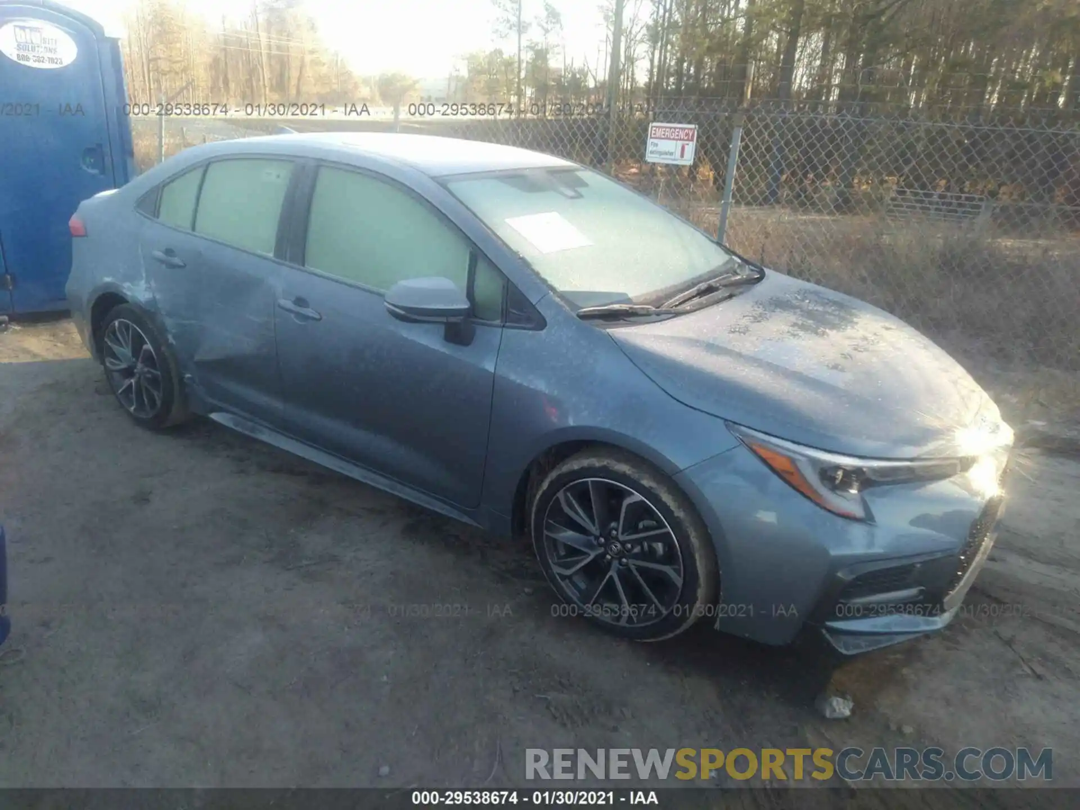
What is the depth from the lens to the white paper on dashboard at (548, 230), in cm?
319.3
